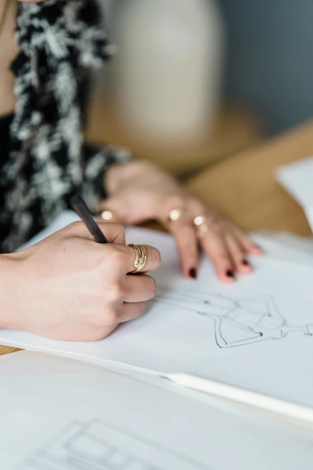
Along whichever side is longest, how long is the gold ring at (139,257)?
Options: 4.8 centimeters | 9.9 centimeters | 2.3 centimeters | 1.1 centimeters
2.3 centimeters

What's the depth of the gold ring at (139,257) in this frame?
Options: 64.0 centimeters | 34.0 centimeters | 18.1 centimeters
64.0 centimeters

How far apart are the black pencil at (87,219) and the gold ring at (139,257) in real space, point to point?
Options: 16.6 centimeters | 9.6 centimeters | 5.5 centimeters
5.5 centimeters

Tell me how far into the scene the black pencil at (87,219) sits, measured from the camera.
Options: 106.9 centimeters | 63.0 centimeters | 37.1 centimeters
63.0 centimeters

